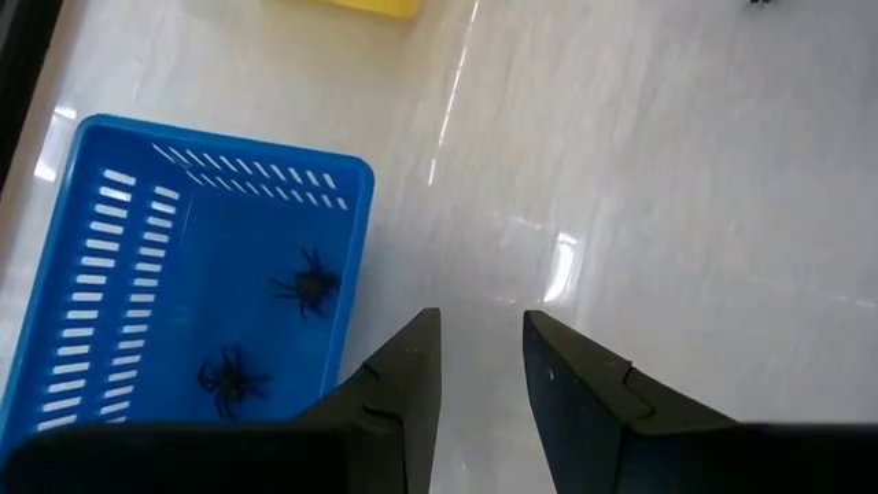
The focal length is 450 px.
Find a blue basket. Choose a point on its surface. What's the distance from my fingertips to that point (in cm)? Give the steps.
Where the fingertips would meet: at (484, 329), depth ≈ 11.0 cm
Blue basket: at (194, 210), depth ≈ 21.6 cm
Ahead = object depth - fingertip depth = 21.6 - 11.0 = 10.6 cm
Right of the fingertips ≈ -13.2 cm
Down from the fingertips ≈ -3.9 cm
Straight-line distance = √(ahead² + right² + down²) = √(10.6² + (-13.2)² + (-3.9)²) = 17.4 cm
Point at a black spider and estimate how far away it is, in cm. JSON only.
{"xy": [224, 379], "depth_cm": 21.1}
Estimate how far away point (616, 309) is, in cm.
21.2
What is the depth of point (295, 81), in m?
0.226
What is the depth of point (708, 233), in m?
0.214
